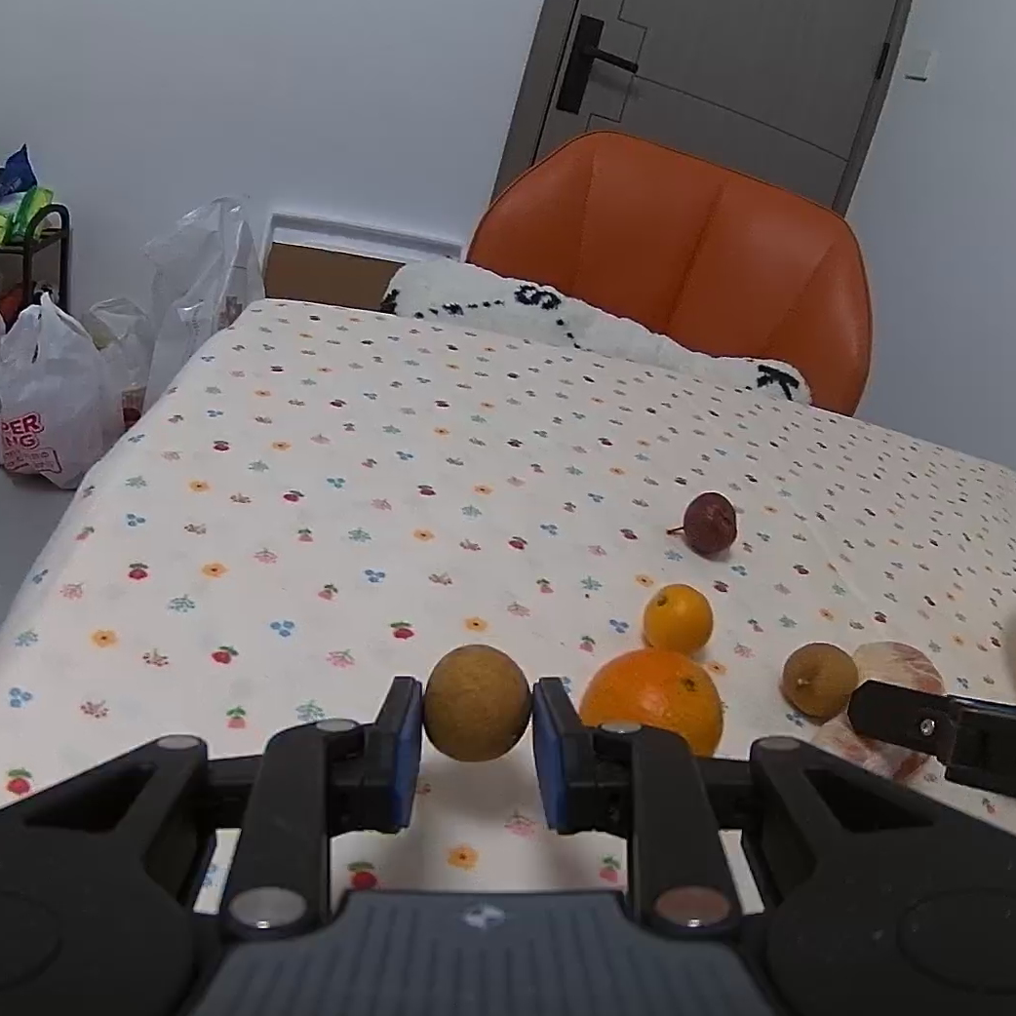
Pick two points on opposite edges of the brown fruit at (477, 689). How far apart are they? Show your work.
Real span ~ 2.5 cm
Opposite edges: (477, 644), (477, 762)
Apparent span = 762 - 644 = 118 px
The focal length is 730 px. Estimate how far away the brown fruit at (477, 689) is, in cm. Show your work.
Depth = focal length * real span / apparent span = 730 * 2.5 / 118 = 15.5 cm
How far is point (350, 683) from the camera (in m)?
0.201
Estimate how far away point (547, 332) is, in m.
0.721
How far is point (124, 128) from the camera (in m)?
1.323
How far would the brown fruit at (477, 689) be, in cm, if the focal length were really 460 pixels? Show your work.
Depth = focal length * real span / apparent span = 460 * 2.5 / 118 = 9.7 cm
